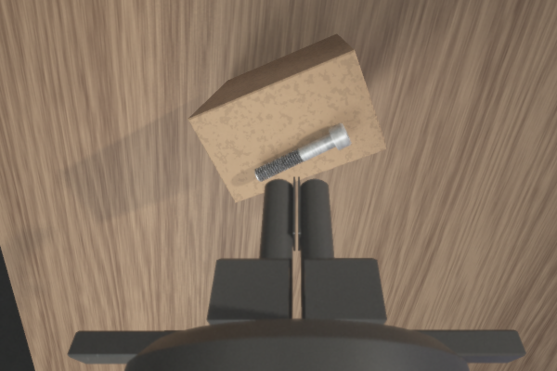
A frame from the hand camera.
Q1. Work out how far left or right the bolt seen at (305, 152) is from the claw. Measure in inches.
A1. right 0.2 inches

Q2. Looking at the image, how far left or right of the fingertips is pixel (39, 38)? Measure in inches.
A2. left 7.7 inches

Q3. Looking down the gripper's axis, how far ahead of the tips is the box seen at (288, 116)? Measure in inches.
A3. 2.1 inches

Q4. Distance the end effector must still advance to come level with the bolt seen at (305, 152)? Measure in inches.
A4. 1.5 inches

